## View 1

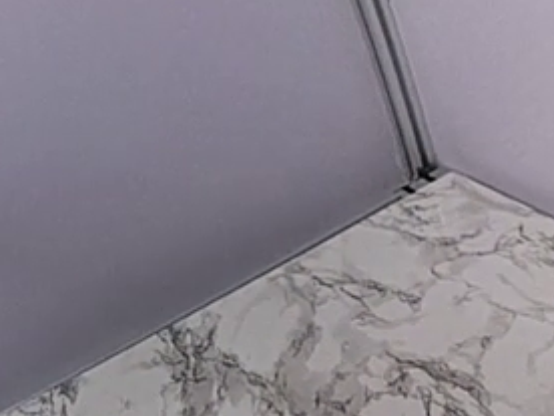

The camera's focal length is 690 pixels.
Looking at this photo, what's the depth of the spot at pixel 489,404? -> 45.6 cm
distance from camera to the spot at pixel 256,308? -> 66.2 cm
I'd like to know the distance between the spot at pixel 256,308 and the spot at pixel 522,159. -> 30.0 cm
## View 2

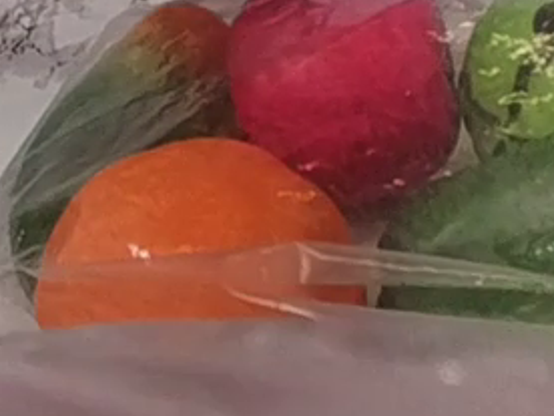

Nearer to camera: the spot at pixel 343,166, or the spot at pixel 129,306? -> The spot at pixel 129,306
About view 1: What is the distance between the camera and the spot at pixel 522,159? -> 65.5 cm
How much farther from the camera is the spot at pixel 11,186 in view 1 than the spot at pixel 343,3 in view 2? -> 46.7 cm
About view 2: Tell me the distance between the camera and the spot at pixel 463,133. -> 18.3 cm
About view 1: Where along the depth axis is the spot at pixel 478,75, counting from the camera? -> 66.3 cm
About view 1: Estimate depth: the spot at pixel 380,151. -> 82.5 cm
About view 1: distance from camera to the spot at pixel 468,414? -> 45.4 cm
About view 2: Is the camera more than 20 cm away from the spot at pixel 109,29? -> Yep
